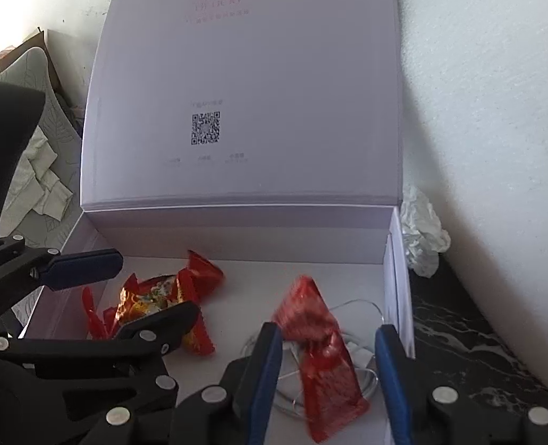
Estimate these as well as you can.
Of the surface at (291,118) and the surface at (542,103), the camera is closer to the surface at (542,103).
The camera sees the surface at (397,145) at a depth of 7.0 inches.
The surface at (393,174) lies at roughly 7.1 inches from the camera.
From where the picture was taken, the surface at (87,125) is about 9.1 inches away.
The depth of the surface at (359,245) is 8.2 inches.
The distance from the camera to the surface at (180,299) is 7.5 inches.
